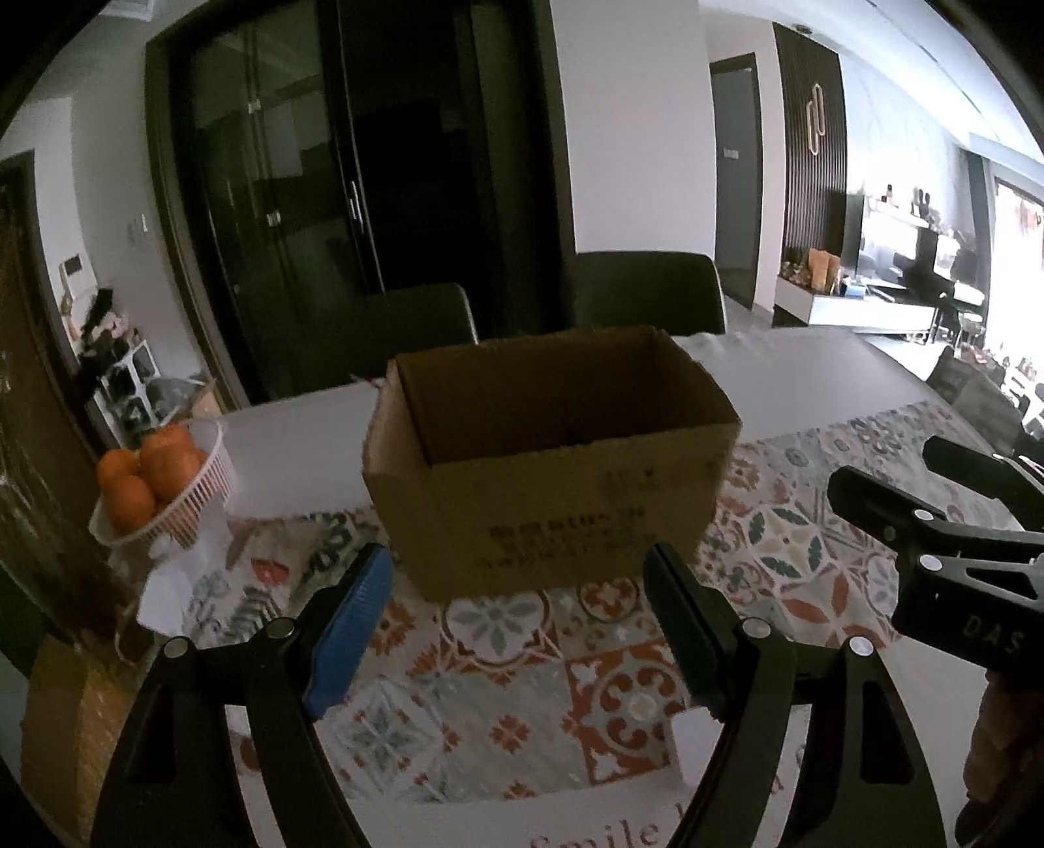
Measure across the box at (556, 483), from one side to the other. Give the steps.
Actual size ≈ 20.3 cm
Edges: (536, 336), (570, 585)
Apparent size = √((570 − 536)² + (585 − 336)²) = 251 px
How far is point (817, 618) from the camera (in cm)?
24.1
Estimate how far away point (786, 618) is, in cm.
25.0
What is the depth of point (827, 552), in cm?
28.7
